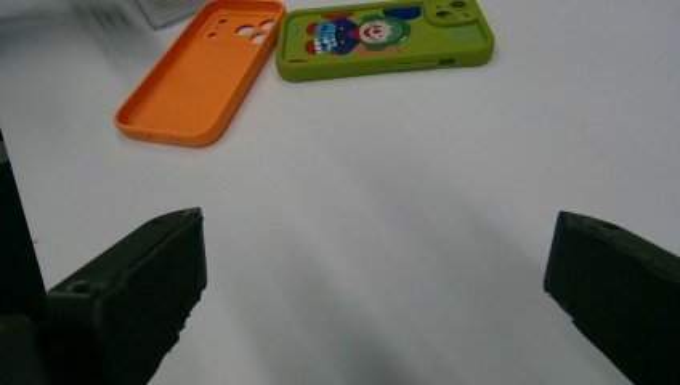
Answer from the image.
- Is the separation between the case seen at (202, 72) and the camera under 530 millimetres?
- Yes.
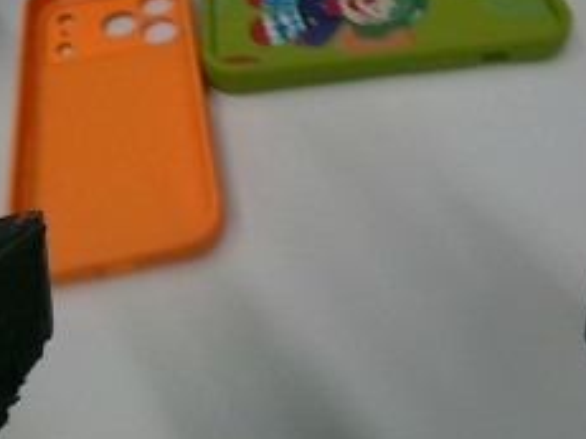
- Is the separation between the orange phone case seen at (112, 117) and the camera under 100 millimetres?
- No.
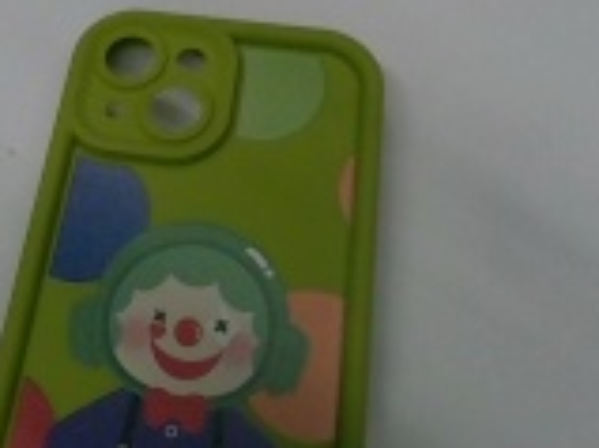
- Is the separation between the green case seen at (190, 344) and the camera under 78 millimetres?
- No.
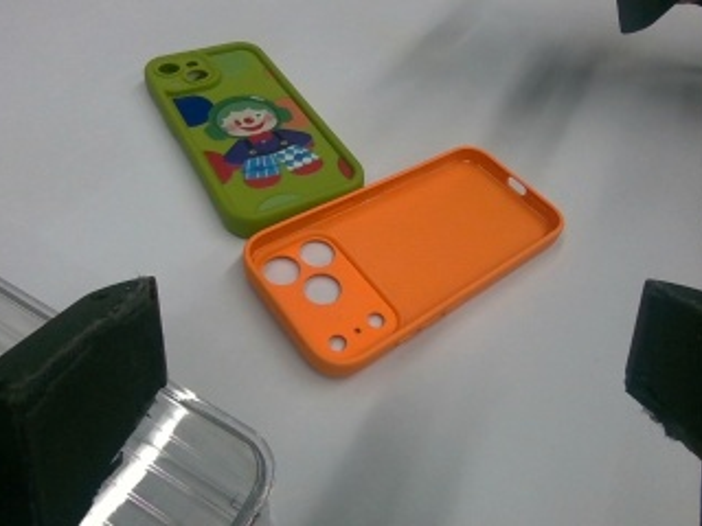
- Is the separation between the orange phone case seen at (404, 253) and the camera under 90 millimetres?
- No.
